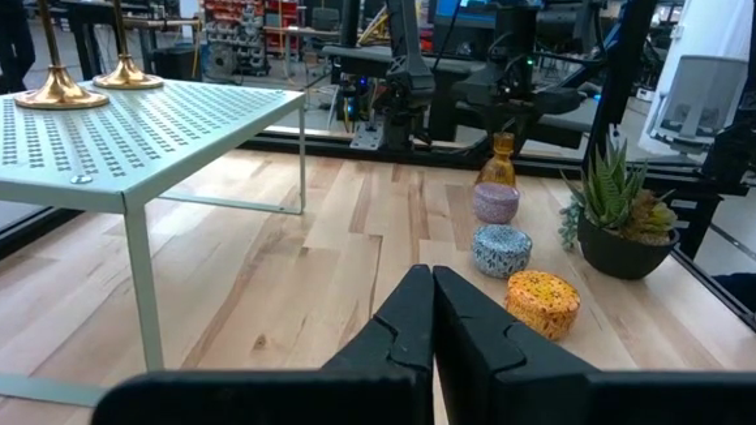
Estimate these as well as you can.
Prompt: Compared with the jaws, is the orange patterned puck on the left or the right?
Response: right

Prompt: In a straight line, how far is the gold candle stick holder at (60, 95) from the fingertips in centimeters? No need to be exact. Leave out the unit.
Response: 42

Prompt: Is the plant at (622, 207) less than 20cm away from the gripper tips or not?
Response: no

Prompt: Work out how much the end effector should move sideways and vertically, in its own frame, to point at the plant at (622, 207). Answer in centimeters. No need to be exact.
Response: 23 right, then 9 down

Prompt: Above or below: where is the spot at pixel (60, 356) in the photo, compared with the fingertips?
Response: below

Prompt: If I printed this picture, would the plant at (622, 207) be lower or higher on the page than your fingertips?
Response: higher

